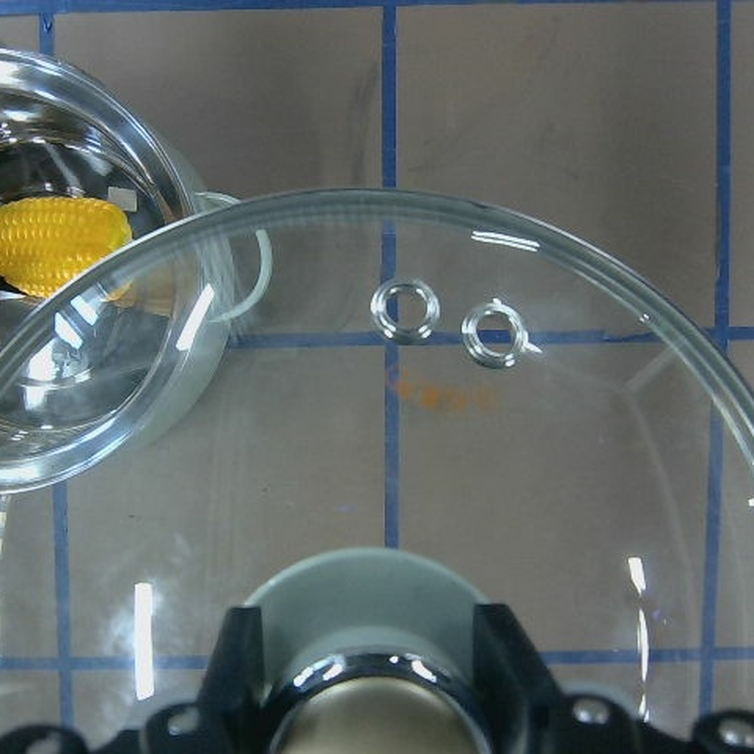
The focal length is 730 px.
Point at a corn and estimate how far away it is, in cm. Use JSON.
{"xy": [36, 242], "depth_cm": 39.3}
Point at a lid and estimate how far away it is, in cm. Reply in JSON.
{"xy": [445, 384], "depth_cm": 49.6}
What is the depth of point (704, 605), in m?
0.509
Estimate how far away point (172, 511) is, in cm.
49.1
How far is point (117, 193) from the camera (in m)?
0.443
